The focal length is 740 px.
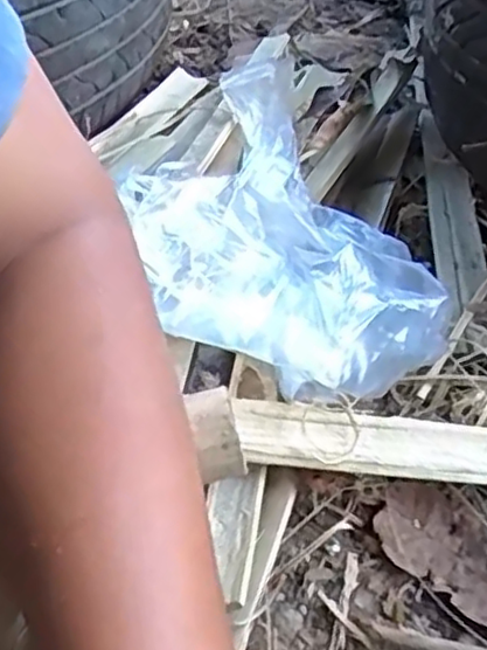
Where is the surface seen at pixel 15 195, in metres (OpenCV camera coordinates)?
(-0.078, -0.045, 0.254)

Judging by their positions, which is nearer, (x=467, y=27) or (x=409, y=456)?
(x=409, y=456)

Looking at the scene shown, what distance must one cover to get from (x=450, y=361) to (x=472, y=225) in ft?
0.444

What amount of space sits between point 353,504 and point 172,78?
45.4 centimetres

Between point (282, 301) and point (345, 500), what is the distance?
10.5 cm

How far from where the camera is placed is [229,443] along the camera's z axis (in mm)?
309

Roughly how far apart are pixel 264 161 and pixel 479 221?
0.562ft

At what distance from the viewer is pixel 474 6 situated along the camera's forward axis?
17.18 inches

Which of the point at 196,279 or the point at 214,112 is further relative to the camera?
the point at 214,112

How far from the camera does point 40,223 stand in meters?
0.257

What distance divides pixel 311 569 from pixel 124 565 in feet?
0.500

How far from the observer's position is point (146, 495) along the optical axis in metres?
0.234

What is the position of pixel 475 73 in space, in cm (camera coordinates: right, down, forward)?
(14.7, -15.8, 44.7)

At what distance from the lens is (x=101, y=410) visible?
0.240 meters

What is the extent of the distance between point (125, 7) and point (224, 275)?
0.312m

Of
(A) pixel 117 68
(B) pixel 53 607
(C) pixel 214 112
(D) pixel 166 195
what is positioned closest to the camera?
(B) pixel 53 607

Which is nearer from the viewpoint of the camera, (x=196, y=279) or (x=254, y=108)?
(x=196, y=279)

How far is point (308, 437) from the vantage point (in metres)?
0.350

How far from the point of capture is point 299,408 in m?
0.356

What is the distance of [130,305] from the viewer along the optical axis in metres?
0.266

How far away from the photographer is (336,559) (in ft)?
1.170

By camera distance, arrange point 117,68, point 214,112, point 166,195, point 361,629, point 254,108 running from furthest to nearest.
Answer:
point 117,68, point 214,112, point 254,108, point 166,195, point 361,629

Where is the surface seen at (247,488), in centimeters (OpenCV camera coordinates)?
(0.2, 7.5, 35.5)
